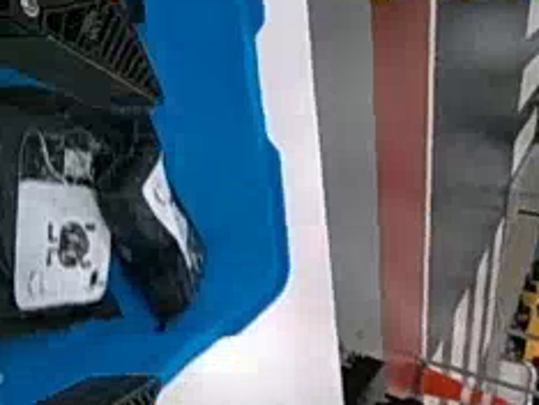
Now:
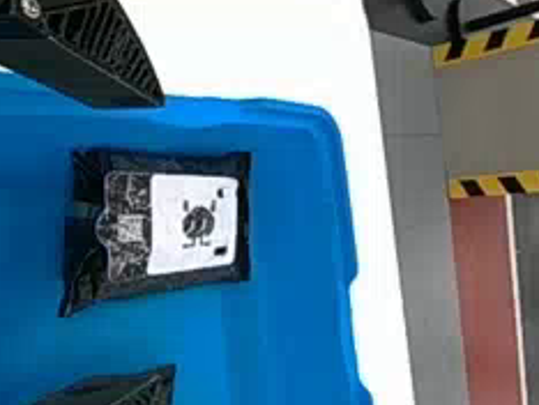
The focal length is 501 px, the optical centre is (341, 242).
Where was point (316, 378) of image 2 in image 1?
[224, 134]
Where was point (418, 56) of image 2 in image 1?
out of view
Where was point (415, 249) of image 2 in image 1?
[333, 53]
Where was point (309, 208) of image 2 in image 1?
out of view
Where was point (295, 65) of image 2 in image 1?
out of view
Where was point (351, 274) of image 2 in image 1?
[257, 21]
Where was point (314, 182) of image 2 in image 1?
out of view
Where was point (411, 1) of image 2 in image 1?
out of view
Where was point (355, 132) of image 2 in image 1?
out of view
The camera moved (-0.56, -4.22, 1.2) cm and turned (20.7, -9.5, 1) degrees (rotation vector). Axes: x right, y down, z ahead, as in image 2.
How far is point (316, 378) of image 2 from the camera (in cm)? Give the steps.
In image 1: (224, 134)
Lens distortion: small
Without the rotation = (224, 134) rotated by (-20.7, 9.5, -1) degrees = (310, 319)
Parallax in y = 319 - 378 = -59 px
Pixels from centre = 319 - 242 = 77 px
Depth = (focal length * move down - pixels from centre * move ahead) / parallax = (501 * (-4.22) - 77 * 1.2) / (-59) = (-2114.22 - 92.4) / (-59) = -2206.62 / (-59) = 37.4 cm
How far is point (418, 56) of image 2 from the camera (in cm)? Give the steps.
In image 1: out of view, so can't triangulate
Depth by eye: about 222.1 cm
